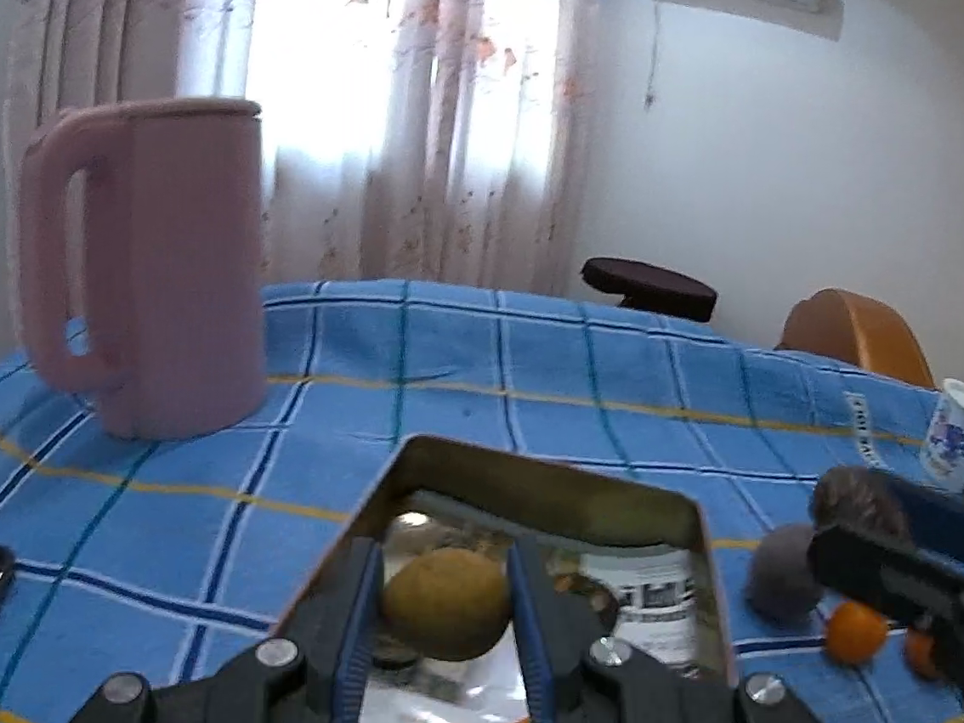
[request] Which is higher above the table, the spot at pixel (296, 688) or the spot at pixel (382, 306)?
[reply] The spot at pixel (296, 688)
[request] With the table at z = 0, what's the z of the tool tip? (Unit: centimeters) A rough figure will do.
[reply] 8 centimeters
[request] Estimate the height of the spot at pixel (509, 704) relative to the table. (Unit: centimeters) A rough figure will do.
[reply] 0 centimeters
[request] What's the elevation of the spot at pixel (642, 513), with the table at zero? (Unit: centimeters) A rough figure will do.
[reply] 3 centimeters
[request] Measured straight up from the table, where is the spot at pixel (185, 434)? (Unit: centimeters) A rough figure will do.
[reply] 0 centimeters
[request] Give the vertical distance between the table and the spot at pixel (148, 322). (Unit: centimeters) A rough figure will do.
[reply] 7 centimeters
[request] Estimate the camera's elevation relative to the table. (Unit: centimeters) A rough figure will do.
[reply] 17 centimeters
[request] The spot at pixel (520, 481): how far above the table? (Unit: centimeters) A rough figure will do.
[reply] 3 centimeters
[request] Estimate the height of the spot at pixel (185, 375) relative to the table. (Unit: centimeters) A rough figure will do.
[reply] 4 centimeters
